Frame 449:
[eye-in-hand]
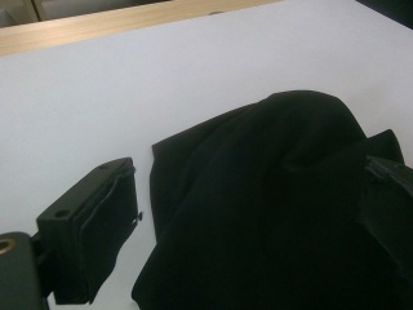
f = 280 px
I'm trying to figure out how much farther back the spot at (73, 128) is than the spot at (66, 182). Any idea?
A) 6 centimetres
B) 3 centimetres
B) 3 centimetres
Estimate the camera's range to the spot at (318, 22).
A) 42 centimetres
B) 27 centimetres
A) 42 centimetres
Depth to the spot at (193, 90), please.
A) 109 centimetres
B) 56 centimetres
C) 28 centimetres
C) 28 centimetres
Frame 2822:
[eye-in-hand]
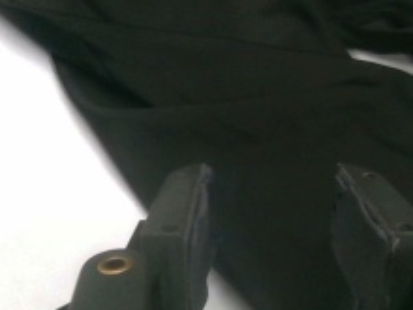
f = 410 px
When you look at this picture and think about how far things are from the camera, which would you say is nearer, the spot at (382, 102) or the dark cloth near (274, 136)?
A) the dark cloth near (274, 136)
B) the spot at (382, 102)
A) the dark cloth near (274, 136)
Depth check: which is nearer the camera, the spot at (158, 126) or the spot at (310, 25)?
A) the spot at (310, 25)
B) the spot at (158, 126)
B) the spot at (158, 126)
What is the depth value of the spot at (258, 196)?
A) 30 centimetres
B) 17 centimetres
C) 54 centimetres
B) 17 centimetres
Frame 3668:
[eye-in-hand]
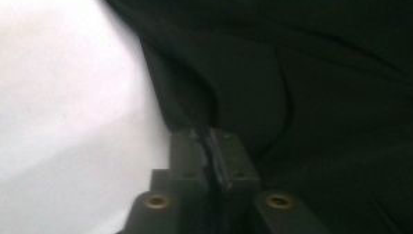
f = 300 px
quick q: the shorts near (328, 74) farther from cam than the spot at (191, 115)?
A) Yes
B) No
A) Yes
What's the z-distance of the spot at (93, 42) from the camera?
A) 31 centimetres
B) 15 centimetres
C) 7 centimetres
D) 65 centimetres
B) 15 centimetres
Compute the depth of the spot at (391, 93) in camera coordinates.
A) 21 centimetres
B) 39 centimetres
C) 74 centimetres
A) 21 centimetres
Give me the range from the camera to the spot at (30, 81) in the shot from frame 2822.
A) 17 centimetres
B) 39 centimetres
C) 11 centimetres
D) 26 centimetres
A) 17 centimetres
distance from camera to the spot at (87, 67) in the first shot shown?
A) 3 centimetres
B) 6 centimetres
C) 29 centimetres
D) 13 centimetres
C) 29 centimetres
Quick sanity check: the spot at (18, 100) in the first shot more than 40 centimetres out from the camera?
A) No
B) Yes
A) No
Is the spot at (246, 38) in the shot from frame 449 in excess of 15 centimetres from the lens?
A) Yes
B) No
A) Yes
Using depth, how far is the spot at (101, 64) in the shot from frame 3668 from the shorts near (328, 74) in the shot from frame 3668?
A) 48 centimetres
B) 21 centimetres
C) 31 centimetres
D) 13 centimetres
D) 13 centimetres
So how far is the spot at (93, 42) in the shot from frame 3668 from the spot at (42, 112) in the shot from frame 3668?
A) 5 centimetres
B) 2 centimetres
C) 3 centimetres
A) 5 centimetres
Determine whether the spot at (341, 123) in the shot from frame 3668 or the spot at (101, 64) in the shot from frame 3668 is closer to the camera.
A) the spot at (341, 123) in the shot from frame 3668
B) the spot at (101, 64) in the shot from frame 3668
B) the spot at (101, 64) in the shot from frame 3668
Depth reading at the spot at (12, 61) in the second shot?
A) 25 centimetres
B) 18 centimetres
B) 18 centimetres
